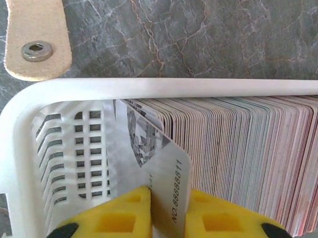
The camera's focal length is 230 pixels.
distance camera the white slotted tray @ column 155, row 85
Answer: roughly 9.1 centimeters
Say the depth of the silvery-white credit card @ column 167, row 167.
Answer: roughly 7.5 centimeters
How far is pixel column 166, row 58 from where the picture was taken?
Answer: roughly 13.1 centimeters
